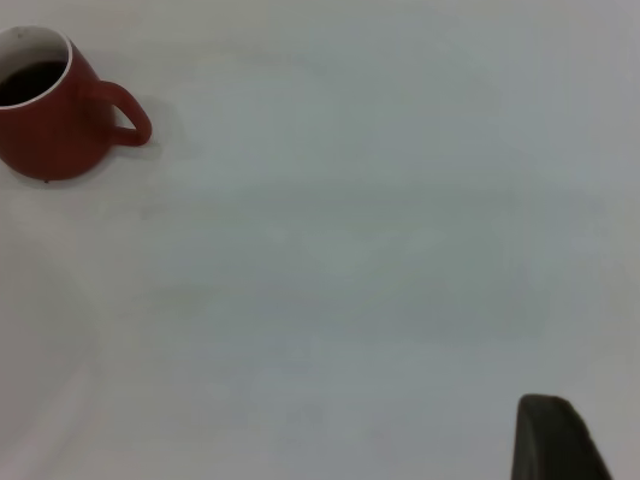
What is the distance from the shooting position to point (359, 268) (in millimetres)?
526

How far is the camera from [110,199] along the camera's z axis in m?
0.563

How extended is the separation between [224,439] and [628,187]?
1.136ft

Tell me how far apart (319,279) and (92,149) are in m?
0.199

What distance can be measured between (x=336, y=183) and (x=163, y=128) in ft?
0.489

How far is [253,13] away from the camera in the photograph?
0.652 m

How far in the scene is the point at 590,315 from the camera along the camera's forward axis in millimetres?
499

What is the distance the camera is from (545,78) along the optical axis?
0.602 meters

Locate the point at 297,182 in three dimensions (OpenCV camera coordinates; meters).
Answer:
(-0.017, -0.045, 0.564)

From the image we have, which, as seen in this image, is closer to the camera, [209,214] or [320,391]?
[320,391]

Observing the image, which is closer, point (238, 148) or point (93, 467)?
point (93, 467)

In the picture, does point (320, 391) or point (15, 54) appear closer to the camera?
point (320, 391)

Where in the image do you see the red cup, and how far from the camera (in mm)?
(45, 131), 518 mm

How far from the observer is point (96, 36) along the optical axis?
644 mm

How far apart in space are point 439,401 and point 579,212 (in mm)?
182

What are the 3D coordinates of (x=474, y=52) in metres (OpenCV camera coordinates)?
(0.131, -0.159, 0.619)

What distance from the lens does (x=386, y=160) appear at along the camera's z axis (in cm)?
57.0

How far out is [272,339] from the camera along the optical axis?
0.501 m
